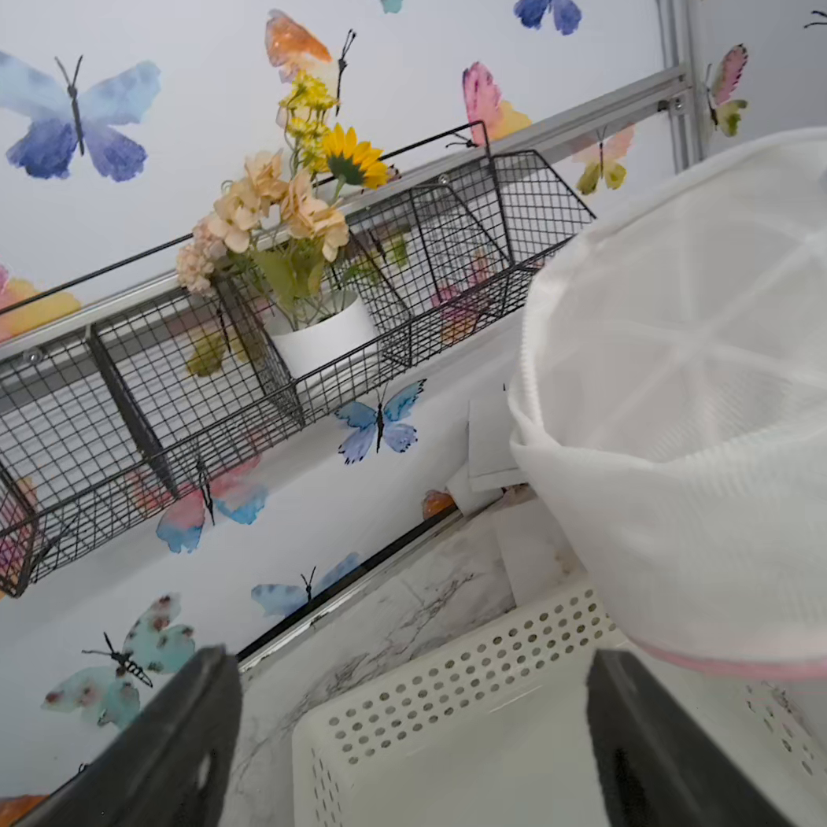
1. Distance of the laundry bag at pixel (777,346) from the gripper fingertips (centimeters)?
13.9
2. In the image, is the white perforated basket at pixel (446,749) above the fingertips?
No
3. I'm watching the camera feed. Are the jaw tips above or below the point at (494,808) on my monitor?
Above
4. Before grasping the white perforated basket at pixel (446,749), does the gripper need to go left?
No
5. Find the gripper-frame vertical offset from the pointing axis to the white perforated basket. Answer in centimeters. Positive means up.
-37.3
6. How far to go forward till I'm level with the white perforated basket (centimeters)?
19.9
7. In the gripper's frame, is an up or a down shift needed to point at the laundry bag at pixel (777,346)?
up
